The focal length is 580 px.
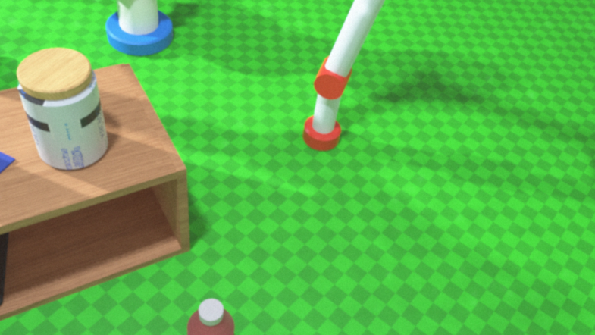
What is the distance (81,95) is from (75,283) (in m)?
0.32

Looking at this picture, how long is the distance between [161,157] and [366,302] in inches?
15.42

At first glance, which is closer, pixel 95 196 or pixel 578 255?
pixel 95 196

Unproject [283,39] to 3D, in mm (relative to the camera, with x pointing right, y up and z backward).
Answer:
(-31, 297, -1350)

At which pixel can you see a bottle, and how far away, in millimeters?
(211, 334), 722 millimeters

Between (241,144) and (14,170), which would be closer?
(14,170)

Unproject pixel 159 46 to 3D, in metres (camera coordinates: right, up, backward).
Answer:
(-0.296, 0.259, -1.254)

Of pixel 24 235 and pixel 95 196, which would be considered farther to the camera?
pixel 24 235

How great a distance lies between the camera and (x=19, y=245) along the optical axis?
899mm

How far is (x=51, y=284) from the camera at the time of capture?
862mm

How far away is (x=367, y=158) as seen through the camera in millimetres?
1129

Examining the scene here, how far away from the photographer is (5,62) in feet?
3.90

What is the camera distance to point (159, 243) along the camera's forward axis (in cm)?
93.0

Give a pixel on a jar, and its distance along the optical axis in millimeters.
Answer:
(63, 108), 686 millimeters

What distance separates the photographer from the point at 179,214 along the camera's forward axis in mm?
862

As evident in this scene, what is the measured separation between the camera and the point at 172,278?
90.7cm

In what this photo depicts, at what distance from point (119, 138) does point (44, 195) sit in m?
0.13

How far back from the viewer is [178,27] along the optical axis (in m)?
1.33

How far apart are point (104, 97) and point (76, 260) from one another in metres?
0.25
